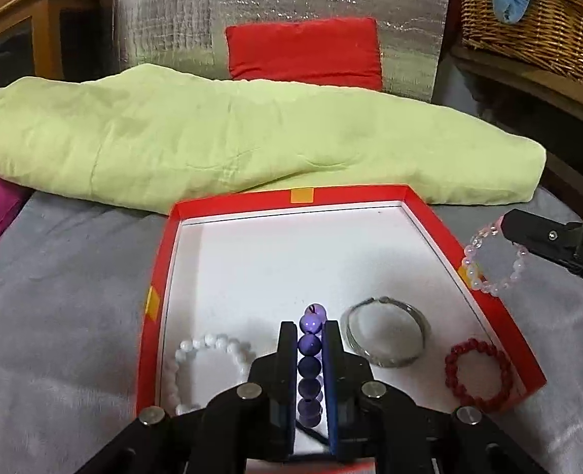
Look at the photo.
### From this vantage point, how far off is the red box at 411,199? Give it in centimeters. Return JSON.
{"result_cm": 33.7}

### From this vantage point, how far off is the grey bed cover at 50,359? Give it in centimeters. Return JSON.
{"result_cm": 18.3}

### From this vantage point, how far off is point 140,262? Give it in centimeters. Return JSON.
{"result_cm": 28.0}

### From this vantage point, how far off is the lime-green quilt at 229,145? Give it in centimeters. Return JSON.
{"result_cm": 32.7}

